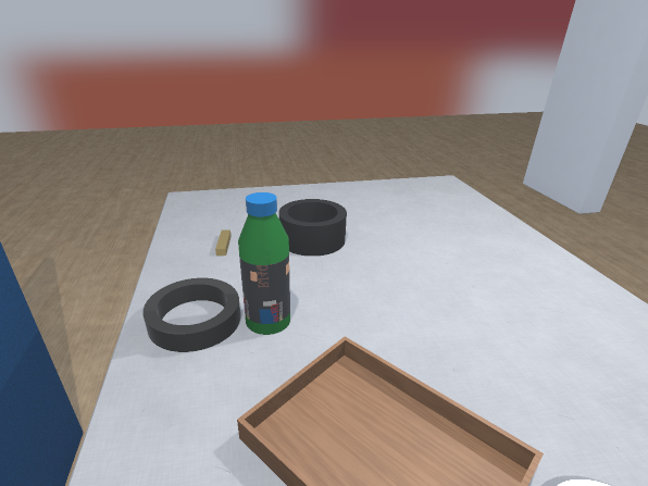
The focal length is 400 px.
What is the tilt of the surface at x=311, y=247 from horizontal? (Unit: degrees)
Around 90 degrees.
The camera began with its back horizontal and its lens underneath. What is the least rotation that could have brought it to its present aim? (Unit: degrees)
Around 62 degrees.
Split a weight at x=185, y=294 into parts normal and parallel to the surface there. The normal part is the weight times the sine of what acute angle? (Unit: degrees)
Around 0 degrees.
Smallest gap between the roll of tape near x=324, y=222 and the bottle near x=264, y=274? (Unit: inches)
Around 5.0 inches.
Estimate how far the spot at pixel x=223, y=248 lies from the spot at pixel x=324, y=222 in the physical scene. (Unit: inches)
Around 5.9 inches.
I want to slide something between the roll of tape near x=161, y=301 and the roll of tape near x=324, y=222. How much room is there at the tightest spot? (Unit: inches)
Around 5.4 inches.
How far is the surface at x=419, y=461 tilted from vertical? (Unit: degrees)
Around 90 degrees.
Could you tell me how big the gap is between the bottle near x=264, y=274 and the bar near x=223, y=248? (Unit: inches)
Around 5.5 inches.
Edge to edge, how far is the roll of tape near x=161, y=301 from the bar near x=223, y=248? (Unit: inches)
Around 3.8 inches.
